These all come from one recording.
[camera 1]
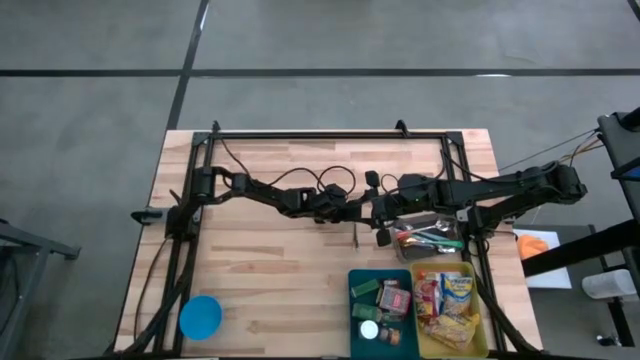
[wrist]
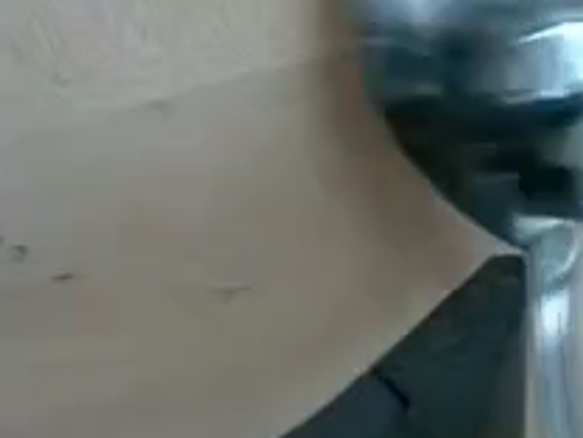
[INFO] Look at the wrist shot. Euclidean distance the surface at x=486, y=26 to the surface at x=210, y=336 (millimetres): 43
